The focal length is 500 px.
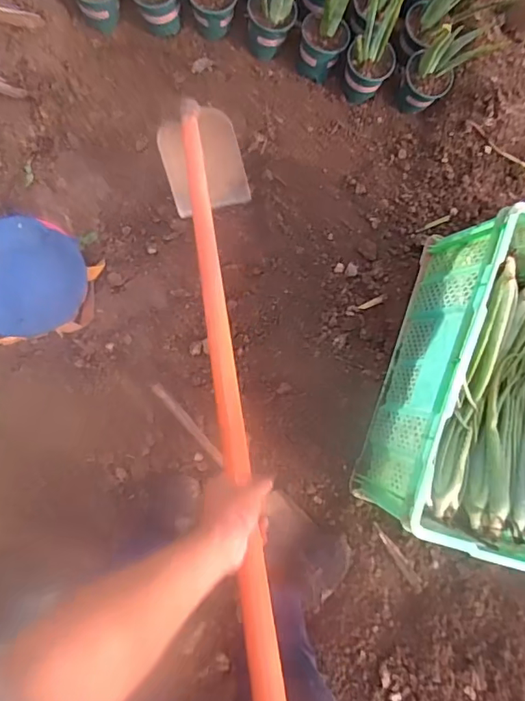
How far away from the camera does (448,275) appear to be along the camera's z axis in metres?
1.10

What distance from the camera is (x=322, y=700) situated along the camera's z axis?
691mm

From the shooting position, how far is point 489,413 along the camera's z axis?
1.10 meters

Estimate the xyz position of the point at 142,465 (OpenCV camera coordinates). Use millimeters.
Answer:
(-283, 272, 1191)

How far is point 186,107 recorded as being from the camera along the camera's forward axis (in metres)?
1.00

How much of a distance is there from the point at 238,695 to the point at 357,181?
115.8cm

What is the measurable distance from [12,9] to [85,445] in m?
1.08

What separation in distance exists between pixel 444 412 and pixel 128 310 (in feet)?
2.41

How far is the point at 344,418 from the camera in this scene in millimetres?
1230

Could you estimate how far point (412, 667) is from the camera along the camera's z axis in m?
1.09

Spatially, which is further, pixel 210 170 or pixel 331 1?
pixel 331 1

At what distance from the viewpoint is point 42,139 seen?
1232 mm

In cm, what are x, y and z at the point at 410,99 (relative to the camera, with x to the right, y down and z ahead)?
(38.4, -65.3, 131.2)

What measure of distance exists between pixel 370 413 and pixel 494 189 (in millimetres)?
706

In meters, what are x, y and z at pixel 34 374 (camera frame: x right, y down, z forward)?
(-0.541, 0.056, 1.195)

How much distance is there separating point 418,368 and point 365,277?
29.9cm

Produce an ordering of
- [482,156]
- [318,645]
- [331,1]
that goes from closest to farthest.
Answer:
1. [318,645]
2. [331,1]
3. [482,156]

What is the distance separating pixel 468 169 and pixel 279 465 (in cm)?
92.2

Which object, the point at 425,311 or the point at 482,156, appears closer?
the point at 425,311

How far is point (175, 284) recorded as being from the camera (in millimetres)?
1211

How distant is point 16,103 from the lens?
1212mm

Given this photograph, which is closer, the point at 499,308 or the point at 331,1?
the point at 499,308

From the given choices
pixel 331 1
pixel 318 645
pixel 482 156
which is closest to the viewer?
pixel 318 645
